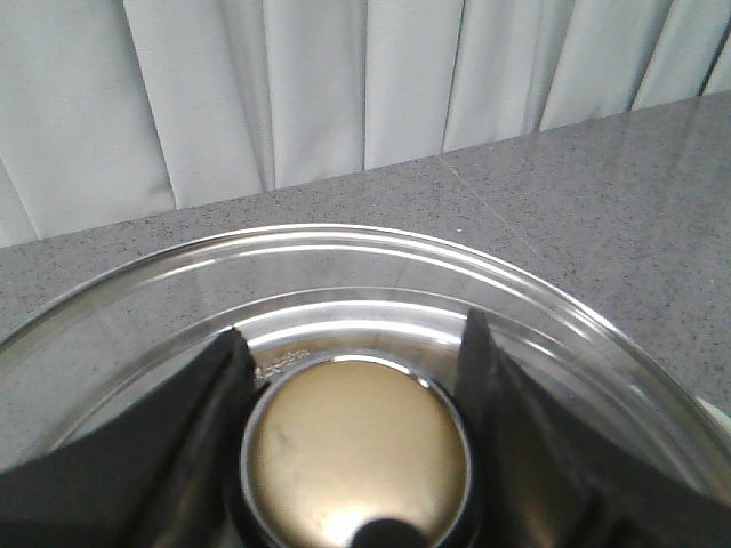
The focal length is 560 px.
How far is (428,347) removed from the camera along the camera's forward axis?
7.85 inches

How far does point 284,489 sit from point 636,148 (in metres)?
0.637

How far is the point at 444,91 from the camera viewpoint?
56.4cm

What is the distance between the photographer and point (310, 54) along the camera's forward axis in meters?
0.484

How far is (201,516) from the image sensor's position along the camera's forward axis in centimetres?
8.5

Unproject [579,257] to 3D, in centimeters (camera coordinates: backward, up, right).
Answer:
(-47.8, -0.7, 18.1)

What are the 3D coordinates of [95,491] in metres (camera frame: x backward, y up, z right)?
(-0.065, -0.028, -0.031)

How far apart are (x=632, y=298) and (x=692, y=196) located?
7.11 inches

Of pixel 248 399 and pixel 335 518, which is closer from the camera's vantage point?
pixel 335 518

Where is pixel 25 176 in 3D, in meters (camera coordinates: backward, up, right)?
(-0.445, 0.057, -0.269)

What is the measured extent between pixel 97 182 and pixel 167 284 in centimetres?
33.0

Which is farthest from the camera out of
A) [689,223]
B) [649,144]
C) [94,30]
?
[649,144]

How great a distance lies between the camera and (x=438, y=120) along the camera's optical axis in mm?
584

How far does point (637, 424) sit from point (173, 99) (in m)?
0.407

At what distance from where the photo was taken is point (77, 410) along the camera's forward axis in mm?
173

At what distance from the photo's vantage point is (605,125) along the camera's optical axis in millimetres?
666

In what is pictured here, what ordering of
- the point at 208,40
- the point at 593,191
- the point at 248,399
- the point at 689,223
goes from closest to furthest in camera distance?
the point at 248,399
the point at 208,40
the point at 689,223
the point at 593,191

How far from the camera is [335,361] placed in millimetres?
106

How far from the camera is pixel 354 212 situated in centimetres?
52.2

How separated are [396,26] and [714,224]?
340 mm

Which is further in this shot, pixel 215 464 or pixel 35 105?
pixel 35 105

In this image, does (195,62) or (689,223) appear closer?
(195,62)

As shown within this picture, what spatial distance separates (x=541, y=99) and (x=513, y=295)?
49.2 centimetres
